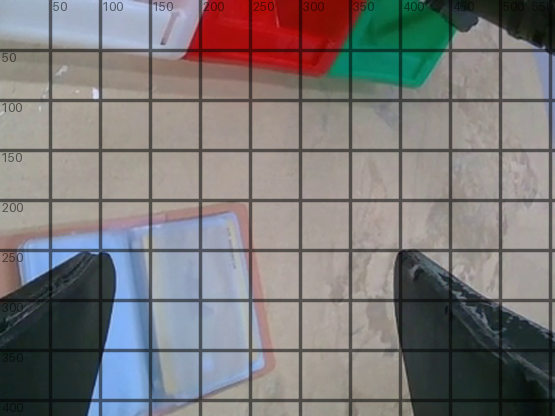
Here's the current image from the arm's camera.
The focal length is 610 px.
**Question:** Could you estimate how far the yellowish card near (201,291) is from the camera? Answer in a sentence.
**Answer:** It's roughly 13.3 inches from the lens.

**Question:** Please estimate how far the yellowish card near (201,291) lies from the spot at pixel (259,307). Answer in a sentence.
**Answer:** My estimate is 2.1 inches.

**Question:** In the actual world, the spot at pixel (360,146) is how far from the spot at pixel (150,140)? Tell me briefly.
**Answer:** Around 7.5 inches, point to point.

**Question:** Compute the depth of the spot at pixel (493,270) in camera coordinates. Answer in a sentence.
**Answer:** I'd estimate 23.3 inches.

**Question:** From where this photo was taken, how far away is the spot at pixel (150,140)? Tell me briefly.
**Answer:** 13.7 inches or so.

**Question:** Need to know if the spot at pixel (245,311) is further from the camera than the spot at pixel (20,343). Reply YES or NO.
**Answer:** YES

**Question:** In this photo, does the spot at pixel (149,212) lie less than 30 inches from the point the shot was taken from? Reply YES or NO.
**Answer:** YES

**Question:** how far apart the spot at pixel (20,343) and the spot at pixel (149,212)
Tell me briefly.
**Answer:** Best guess: 9.7 inches.

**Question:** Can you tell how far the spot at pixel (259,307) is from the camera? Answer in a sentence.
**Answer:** It's roughly 14.9 inches from the lens.

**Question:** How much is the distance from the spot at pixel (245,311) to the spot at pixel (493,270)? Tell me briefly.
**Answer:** Straight line: 12.9 inches.

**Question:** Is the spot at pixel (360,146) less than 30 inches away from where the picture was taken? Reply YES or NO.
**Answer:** YES

